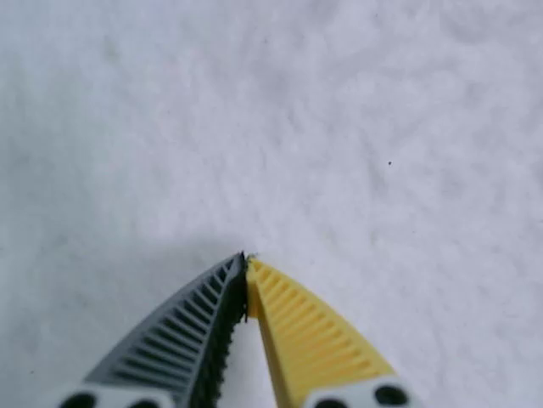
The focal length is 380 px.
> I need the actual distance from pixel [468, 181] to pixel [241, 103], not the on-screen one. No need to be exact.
Roughly 4 inches.
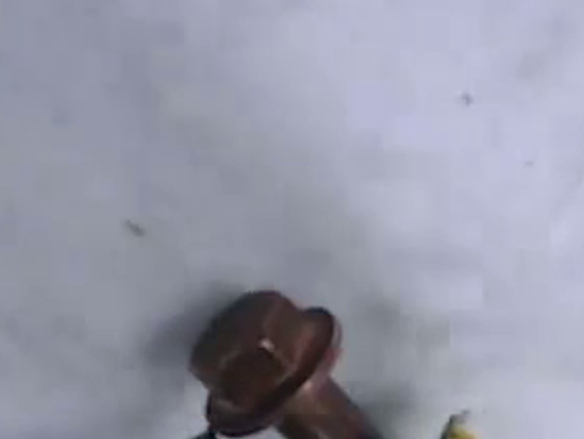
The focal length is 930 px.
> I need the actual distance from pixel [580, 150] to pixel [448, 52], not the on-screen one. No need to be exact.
Roughly 1 inch.
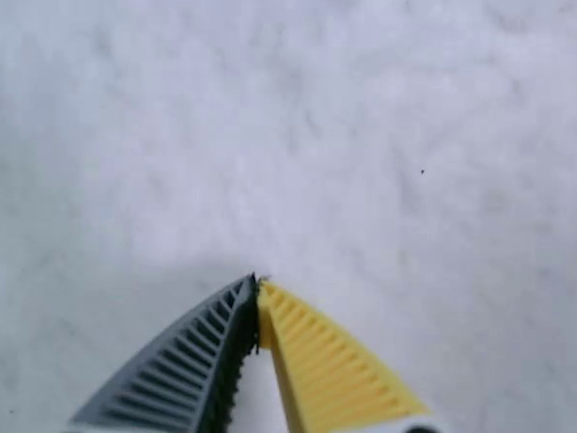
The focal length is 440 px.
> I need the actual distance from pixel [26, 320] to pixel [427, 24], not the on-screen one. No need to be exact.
Roughly 7 inches.
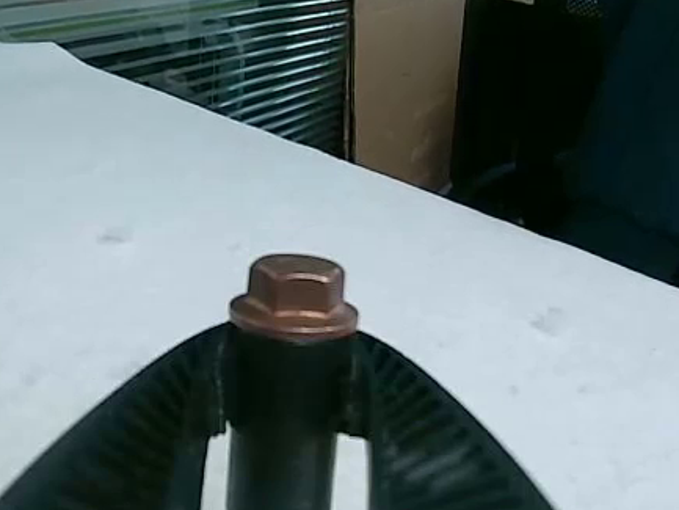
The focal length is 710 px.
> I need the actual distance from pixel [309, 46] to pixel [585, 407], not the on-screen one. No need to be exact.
Roughly 41 inches.
